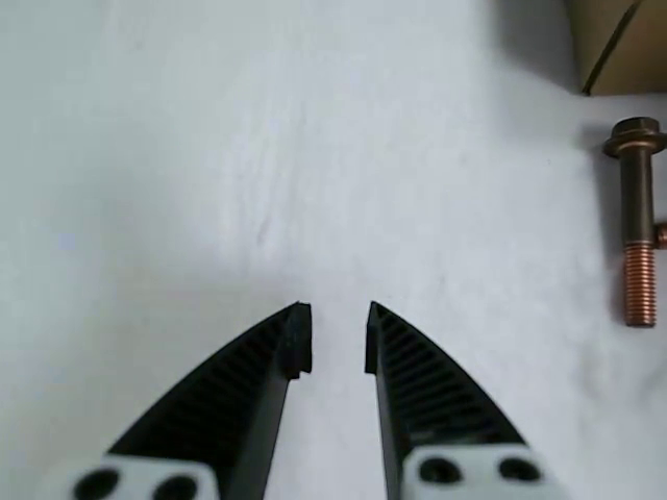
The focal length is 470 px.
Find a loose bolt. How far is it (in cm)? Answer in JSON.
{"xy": [638, 230], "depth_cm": 17.1}
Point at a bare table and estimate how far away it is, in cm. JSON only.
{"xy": [208, 155], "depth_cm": 22.0}
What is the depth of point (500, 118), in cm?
20.5
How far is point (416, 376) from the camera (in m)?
0.10
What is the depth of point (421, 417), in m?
0.09
